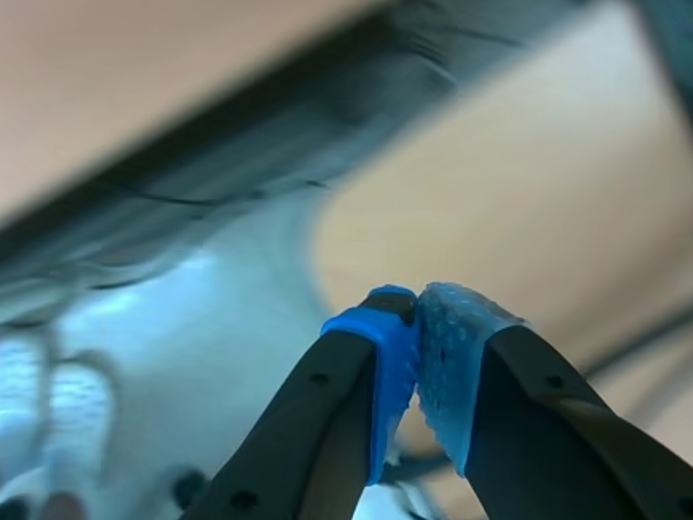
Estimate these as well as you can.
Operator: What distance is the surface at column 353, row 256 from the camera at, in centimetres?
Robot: I'd say 38.2 centimetres.
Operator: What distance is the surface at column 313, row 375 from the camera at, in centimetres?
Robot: I'd say 9.1 centimetres.
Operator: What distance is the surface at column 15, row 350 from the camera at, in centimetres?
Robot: I'd say 112.2 centimetres.
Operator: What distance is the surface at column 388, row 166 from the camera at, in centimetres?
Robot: I'd say 37.4 centimetres.
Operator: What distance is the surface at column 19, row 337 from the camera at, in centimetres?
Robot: I'd say 112.8 centimetres.
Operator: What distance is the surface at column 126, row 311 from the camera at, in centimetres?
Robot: I'd say 117.1 centimetres.
